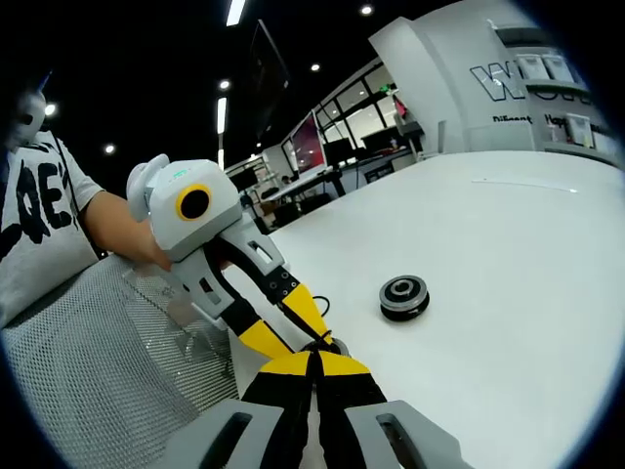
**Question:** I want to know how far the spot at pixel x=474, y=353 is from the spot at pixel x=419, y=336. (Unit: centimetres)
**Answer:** Around 4.6 centimetres.

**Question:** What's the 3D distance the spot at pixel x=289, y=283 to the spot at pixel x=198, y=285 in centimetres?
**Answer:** Around 7.1 centimetres.

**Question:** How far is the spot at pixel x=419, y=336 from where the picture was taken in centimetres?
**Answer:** Around 13.0 centimetres.

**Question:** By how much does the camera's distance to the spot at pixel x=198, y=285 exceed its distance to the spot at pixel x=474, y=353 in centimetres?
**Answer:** Around 4.5 centimetres.

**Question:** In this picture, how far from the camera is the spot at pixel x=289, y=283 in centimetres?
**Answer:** Around 14.9 centimetres.

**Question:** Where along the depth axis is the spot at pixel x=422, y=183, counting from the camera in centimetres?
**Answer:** Around 50.7 centimetres.

